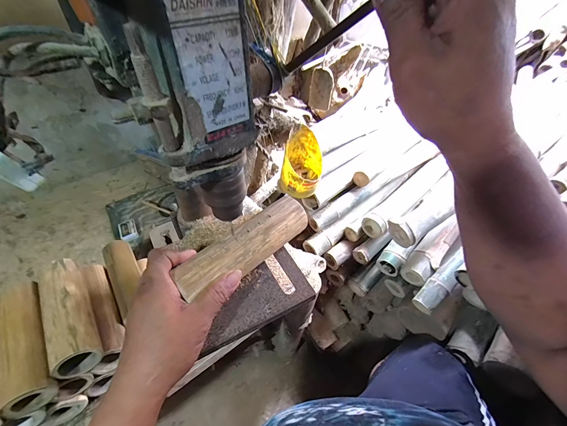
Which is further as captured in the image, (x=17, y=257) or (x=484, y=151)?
(x=17, y=257)

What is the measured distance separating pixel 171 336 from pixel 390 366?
53.6cm

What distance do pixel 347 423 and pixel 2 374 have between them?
417mm

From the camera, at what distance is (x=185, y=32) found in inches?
5.95

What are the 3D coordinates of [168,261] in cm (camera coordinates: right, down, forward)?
(-11.6, 4.9, 28.4)

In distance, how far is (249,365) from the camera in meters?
0.961

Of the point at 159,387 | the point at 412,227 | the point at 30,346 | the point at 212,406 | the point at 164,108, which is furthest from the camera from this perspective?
the point at 212,406

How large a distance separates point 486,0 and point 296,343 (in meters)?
0.892

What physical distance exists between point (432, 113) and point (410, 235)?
495 mm

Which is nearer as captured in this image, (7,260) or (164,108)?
(164,108)

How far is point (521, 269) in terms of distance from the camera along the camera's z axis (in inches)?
8.84

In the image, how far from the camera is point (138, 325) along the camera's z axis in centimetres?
24.9

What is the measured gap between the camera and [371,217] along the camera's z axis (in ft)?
2.444

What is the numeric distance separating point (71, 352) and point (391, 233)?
2.029 ft

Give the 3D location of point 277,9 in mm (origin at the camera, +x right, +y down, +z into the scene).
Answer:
(-14, -445, 617)

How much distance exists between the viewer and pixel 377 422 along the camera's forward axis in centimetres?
31.1

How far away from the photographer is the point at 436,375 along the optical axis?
0.548 metres

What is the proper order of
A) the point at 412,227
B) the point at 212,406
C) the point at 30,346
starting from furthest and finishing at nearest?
1. the point at 212,406
2. the point at 412,227
3. the point at 30,346

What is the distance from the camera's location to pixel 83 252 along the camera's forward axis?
2.127 feet

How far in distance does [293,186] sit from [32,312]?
48.5cm

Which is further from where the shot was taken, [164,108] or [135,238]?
[135,238]

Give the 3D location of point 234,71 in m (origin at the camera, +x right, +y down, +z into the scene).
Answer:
(-0.031, -0.090, 0.179)

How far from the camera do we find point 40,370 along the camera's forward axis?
351mm
